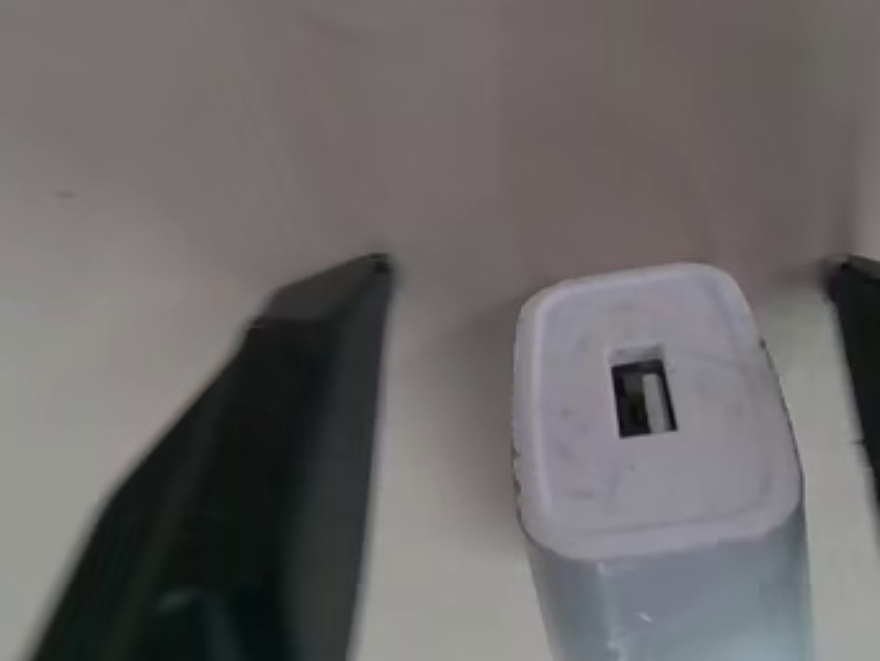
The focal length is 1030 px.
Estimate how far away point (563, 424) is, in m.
0.090
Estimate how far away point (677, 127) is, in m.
0.098
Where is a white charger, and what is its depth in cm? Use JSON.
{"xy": [651, 429], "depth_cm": 8.9}
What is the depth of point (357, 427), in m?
0.094
